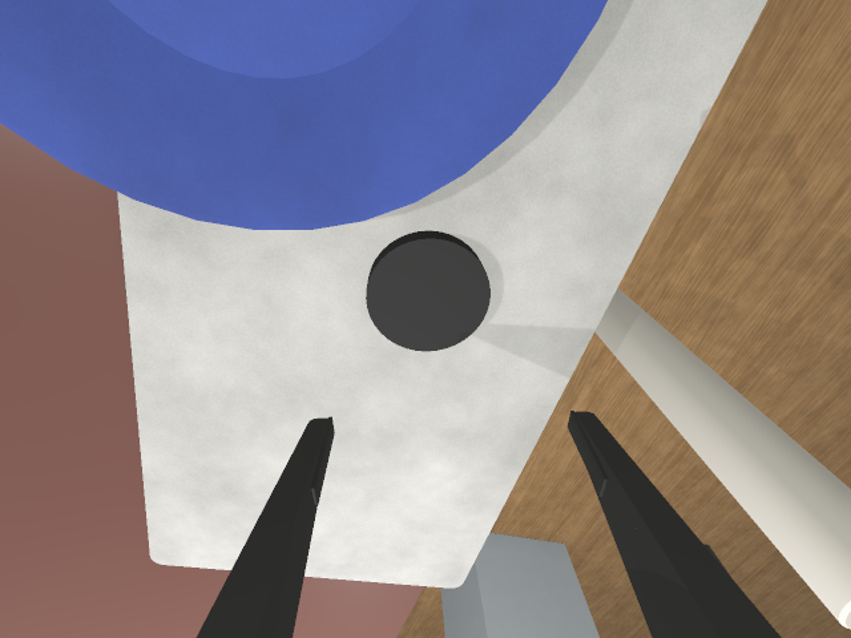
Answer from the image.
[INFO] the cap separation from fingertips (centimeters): 7.3
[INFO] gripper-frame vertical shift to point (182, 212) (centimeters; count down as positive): -5.0
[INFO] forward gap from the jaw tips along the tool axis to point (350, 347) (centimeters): 8.3
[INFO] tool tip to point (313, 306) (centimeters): 10.2
